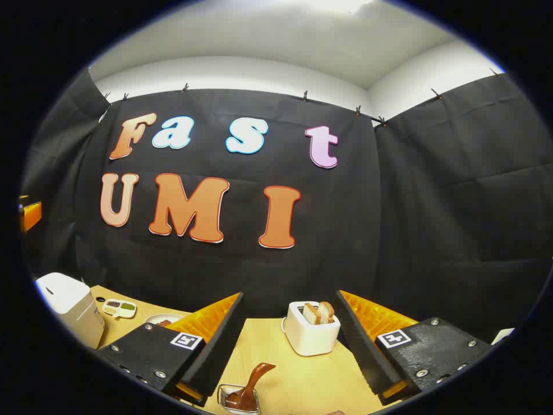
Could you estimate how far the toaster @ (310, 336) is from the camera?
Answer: 38.1 cm.
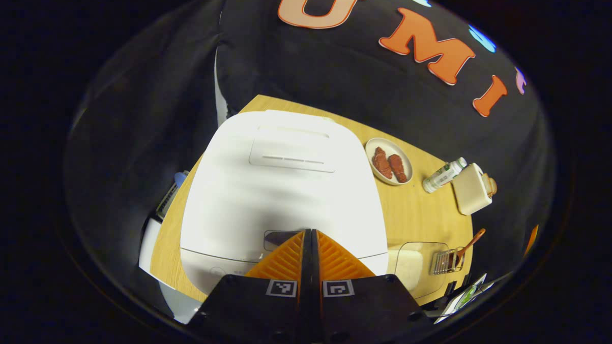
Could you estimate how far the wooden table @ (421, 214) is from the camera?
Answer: 42.1 cm.
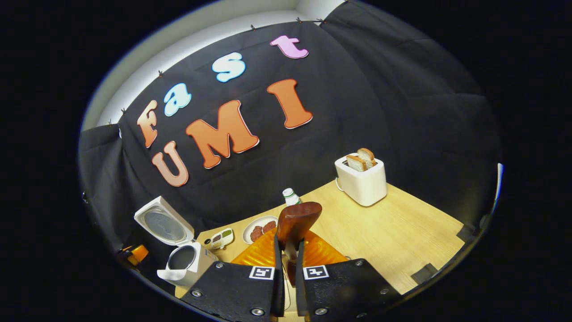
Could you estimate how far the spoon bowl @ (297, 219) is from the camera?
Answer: 8.9 cm.
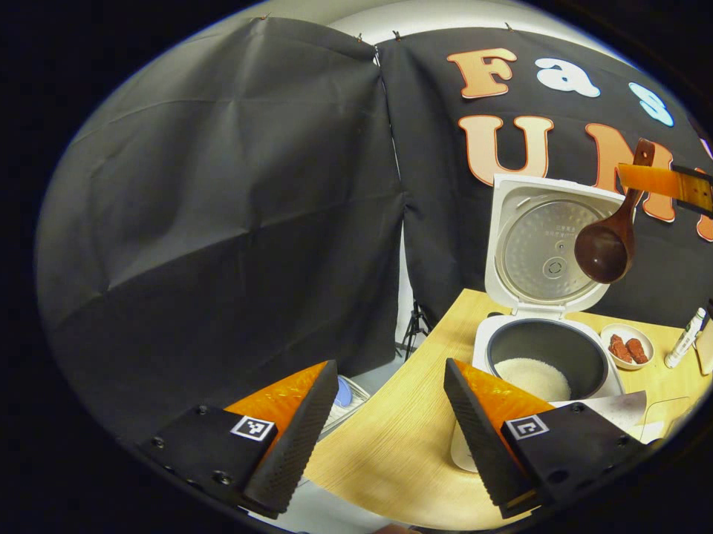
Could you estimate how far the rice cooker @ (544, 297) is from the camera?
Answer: 31.7 cm.
